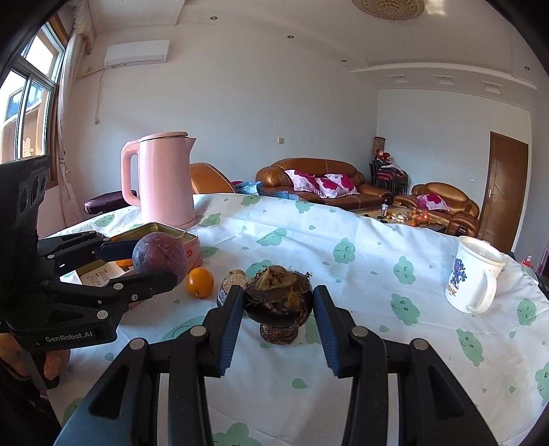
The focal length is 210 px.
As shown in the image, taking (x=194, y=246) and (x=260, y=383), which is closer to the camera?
(x=260, y=383)

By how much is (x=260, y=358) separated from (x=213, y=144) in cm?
264.3

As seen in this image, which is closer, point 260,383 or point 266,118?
point 260,383

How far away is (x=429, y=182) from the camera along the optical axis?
3174 millimetres

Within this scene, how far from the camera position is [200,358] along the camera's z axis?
6.4 centimetres

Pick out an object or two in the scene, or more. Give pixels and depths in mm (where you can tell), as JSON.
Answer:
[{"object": "white cloth", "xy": [343, 240], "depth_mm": 397}, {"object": "dark brown water chestnut", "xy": [278, 298]}, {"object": "white mug", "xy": [473, 274]}]

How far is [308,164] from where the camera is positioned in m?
2.93

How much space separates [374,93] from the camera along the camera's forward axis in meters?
3.52

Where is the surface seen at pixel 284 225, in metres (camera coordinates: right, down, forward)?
(0.015, -0.023, 0.445)

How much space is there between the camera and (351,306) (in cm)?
24.4

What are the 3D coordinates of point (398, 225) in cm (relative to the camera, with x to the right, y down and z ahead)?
(24.9, -2.1, 38.2)

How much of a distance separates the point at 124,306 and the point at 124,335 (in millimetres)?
116

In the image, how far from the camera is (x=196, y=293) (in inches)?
9.46

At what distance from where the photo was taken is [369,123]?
3.72m

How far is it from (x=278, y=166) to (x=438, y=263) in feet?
8.71

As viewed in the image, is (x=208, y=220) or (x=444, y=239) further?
(x=208, y=220)

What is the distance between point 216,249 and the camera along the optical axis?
36.7cm

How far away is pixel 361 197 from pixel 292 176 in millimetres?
1107
